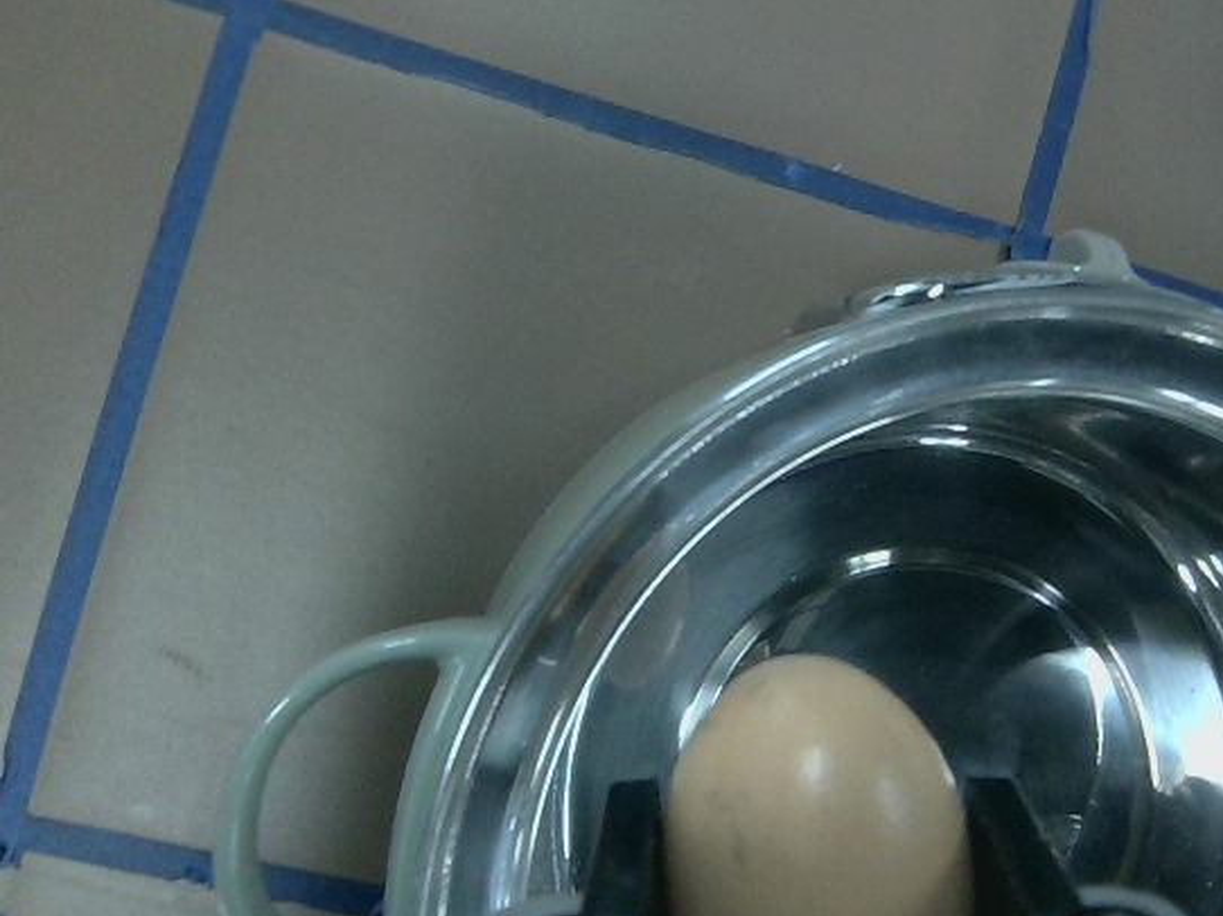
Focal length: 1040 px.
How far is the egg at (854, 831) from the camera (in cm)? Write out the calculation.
Physical size ≈ 4.0 cm
Opposite edges: (664, 831), (964, 831)
Apparent size = 964 - 664 = 300 px
Depth = focal length × physical size / apparent size = 1040 × 4.0 / 300 = 13.9 cm
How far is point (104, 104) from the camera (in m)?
0.290
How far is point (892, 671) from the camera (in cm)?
28.3
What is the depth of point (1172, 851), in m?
0.284
